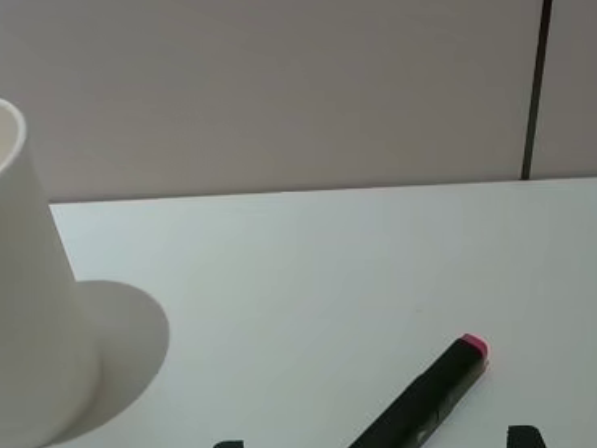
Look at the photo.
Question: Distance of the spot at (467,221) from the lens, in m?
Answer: ~0.328 m.

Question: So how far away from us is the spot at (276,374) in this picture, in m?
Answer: ~0.270 m.

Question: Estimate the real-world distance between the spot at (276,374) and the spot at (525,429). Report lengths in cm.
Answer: ~12.9 cm.

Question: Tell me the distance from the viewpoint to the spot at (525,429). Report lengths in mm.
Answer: ~162 mm.

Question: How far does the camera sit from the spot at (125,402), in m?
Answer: ~0.269 m.

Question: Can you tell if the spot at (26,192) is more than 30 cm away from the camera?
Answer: Nope.

